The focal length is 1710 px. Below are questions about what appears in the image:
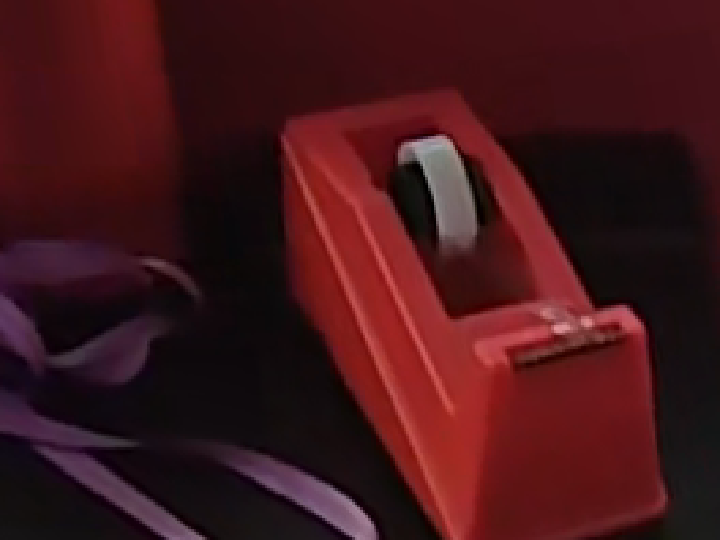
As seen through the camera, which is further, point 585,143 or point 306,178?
point 585,143

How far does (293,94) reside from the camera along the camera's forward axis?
2.014 feet

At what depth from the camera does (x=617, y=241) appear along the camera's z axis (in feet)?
2.032

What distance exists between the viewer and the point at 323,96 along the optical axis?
0.617 m

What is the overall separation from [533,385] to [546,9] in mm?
233

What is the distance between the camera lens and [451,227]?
1.583ft

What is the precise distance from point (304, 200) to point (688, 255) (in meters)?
0.168

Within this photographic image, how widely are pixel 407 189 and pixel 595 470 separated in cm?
10.1

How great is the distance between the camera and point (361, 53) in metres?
0.616

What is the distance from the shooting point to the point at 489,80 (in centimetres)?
62.1

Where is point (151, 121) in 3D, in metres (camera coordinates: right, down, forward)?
(-0.067, -0.048, 0.558)

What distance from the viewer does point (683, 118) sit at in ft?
2.006

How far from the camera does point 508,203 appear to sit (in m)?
0.489

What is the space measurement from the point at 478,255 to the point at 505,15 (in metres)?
0.163

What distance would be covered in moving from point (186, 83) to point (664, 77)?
0.556 ft

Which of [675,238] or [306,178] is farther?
[675,238]

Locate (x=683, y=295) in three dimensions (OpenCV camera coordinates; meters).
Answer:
(0.118, 0.009, 0.618)

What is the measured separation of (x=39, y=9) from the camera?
0.519 meters

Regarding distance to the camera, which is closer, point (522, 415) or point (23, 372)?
point (522, 415)

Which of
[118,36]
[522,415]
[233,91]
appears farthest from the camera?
[233,91]

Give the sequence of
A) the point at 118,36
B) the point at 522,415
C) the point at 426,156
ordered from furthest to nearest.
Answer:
the point at 118,36
the point at 426,156
the point at 522,415

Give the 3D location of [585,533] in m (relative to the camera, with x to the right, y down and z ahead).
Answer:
(0.059, 0.069, 0.447)

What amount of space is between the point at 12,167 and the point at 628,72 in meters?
0.221
